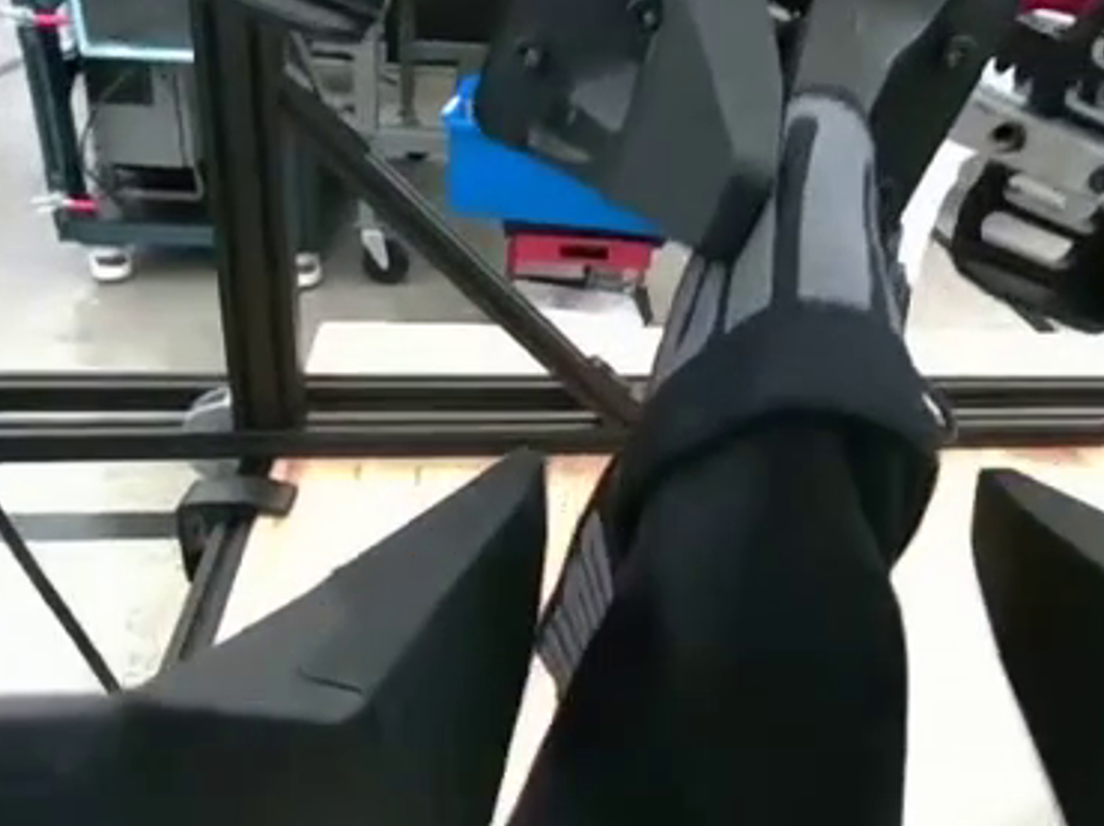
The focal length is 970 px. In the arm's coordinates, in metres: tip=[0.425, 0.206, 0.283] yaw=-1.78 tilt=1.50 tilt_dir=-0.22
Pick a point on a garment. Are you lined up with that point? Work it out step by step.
Garment: pixel (759, 538)
Where the gripper would land if lowered straight down: below the picture
Offset right in the picture ≈ -0.004 m
Offset up in the picture ≈ -0.021 m (measured parallel to the ground, though from here the point appears above the landing spot)
Picture right, in the arm's axes = (cos(yaw), sin(yaw)) = (cos(-1.78), sin(-1.78)) = (-0.208, -0.978)
Picture up, in the arm's axes = (-sin(yaw), cos(yaw)) = (0.978, -0.208)
Move = offset right · picture right + offset up · picture up = -0.004 · (-0.208, -0.978) + (-0.021) · (0.978, -0.208) = (-0.020, 0.008) m
Goal = tip + move = (0.425, 0.206) + (-0.020, 0.008) = (0.405, 0.214) m
Distance to move = √((-0.020)² + 0.008²) = 0.022 m
Lined up (within 0.02 m)? 0.022 ≥ 0.02, so no
